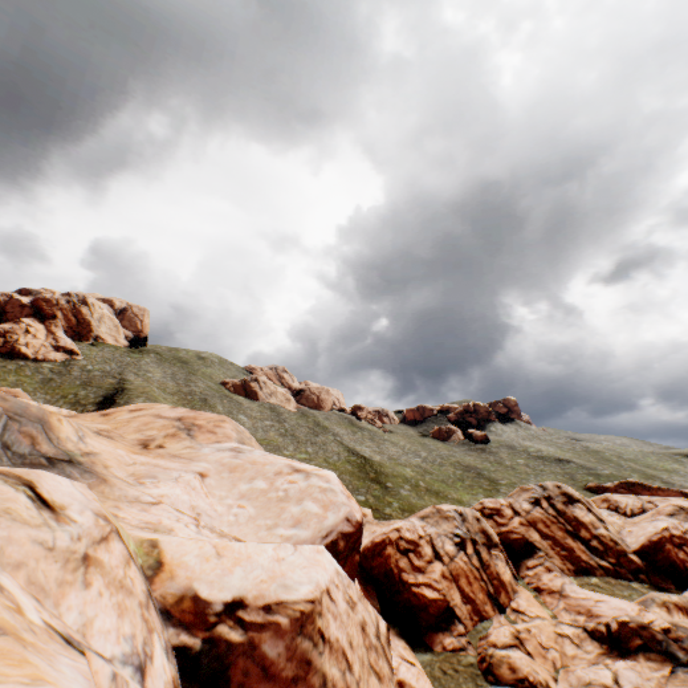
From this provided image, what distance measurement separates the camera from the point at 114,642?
6746 mm

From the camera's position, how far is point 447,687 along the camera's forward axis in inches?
1050

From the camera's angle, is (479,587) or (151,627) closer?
(151,627)

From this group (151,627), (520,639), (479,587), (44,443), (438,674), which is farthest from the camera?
(479,587)

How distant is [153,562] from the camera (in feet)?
31.7

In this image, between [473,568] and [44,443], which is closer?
[44,443]

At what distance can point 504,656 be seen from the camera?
92.6 ft

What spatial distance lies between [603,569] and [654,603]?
28.9ft

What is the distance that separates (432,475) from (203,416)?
52653 millimetres

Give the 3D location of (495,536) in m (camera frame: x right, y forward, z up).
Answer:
(14.58, 40.91, -18.51)

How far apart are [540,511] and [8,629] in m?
51.6

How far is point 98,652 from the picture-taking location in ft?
19.8

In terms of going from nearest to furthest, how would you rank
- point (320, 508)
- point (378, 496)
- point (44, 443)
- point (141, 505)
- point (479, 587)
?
point (141, 505)
point (44, 443)
point (320, 508)
point (479, 587)
point (378, 496)

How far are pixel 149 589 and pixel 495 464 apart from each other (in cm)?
7881

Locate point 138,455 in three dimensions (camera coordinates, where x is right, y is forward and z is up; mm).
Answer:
(-9060, 19052, -4947)

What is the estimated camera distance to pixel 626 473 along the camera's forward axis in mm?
76415

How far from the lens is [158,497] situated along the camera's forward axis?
48.7 ft

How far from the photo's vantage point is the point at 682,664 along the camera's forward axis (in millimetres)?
27737

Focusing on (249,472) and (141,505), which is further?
(249,472)

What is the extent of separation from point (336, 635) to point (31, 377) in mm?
79802

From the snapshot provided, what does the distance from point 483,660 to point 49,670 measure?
33.3 metres

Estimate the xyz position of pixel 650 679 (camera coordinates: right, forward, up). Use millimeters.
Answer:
(19372, 26902, -21206)

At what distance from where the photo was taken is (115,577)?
771 centimetres
